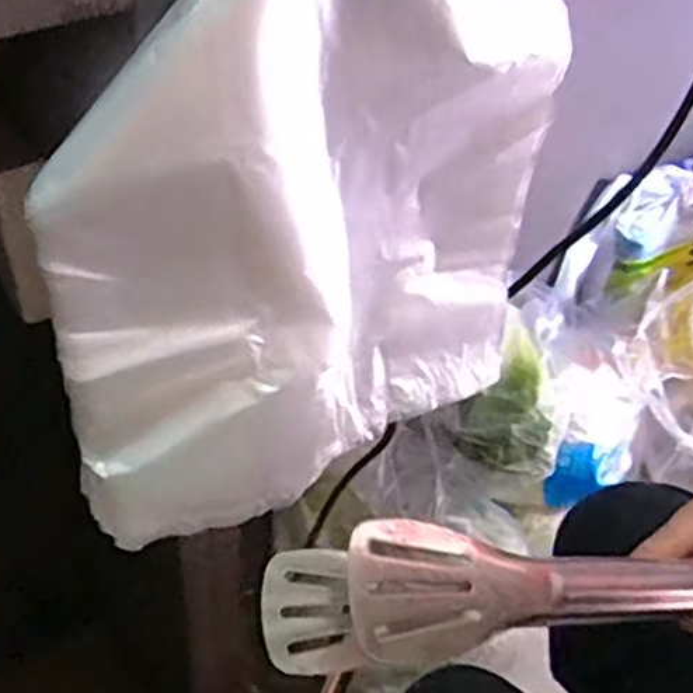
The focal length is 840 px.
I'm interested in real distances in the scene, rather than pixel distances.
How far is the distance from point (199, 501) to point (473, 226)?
0.15 meters

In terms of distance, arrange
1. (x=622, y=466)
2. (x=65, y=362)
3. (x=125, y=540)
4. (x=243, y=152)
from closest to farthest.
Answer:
(x=243, y=152)
(x=65, y=362)
(x=125, y=540)
(x=622, y=466)

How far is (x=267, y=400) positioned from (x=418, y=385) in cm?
9.4

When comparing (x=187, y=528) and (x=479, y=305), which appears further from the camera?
(x=479, y=305)

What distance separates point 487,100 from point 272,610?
0.20 m

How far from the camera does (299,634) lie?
12.93 inches

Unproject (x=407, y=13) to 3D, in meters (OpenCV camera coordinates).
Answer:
(0.019, -0.103, 0.253)

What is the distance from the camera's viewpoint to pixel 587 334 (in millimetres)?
967

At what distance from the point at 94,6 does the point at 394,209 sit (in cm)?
14.1

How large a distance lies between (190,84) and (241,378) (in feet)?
0.36

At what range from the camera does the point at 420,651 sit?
0.28 metres

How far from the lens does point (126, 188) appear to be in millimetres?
235

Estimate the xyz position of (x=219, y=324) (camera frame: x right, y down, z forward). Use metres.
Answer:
(-0.043, -0.008, 0.280)

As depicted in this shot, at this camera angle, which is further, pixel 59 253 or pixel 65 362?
pixel 65 362

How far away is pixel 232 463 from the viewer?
12.07 inches

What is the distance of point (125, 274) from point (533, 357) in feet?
2.15

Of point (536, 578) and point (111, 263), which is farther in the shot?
point (536, 578)

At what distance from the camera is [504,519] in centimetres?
84.7

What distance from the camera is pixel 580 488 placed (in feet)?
2.82

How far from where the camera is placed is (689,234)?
100.5cm

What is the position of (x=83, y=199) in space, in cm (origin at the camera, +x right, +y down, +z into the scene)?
(-7.6, -4.2, 23.3)

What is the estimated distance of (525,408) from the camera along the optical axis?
79.6 centimetres

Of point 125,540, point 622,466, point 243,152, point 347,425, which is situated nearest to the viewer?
point 243,152
